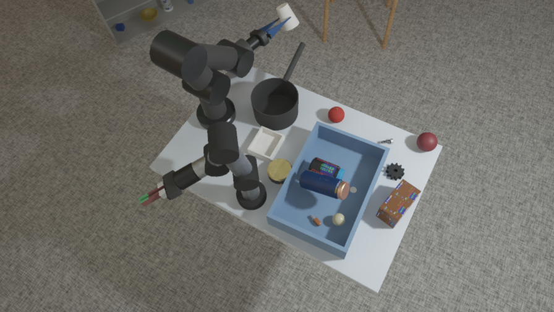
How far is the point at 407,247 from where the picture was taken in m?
1.861

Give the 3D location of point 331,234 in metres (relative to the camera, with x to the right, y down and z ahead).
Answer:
(0.169, 0.244, 1.214)

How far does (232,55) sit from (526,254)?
1612mm

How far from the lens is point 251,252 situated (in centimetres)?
189.1

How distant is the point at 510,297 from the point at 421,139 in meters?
0.977

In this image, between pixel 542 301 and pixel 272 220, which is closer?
pixel 272 220

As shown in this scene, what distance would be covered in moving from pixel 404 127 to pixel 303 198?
3.760ft

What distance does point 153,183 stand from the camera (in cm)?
210.6

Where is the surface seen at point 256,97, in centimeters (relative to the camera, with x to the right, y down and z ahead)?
(-7.7, -21.6, 143.9)

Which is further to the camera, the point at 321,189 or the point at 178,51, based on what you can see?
the point at 321,189

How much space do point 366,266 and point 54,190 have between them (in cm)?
176.8

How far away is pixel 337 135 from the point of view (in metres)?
1.331

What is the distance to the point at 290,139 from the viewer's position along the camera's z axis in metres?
1.394

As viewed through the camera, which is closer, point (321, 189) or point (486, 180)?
point (321, 189)

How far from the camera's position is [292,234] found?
1219mm

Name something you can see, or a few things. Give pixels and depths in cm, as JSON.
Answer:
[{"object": "tray", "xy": [266, 143], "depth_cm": 138.8}, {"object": "cup", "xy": [285, 15], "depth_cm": 152.5}, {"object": "box", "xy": [397, 203], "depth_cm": 117.6}, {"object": "ball", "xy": [426, 142], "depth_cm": 128.8}]

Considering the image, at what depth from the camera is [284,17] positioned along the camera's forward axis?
1531 millimetres

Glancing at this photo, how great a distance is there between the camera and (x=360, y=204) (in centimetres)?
125.6
